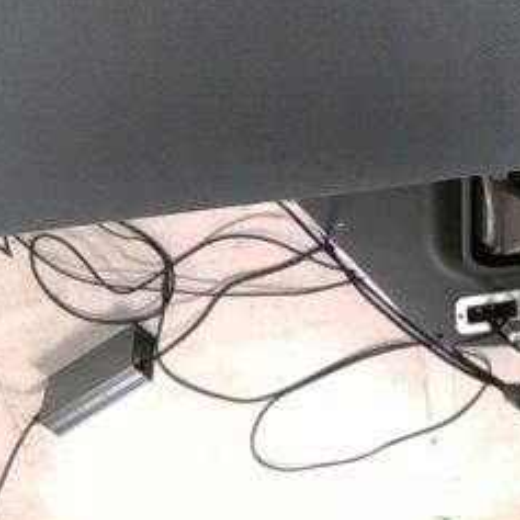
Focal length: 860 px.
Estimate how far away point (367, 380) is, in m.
1.493
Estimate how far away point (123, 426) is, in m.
1.522
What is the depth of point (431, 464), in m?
1.631
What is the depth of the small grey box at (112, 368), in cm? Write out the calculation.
Real span ≈ 21.7 cm
Opposite edges: (41, 412), (154, 344)
Span in the image = √((154 − 41)² + (412 − 344)²) = 132 px
Depth = focal length × real span ÷ span in the image = 860 × 21.7 ÷ 132 = 141.4 cm
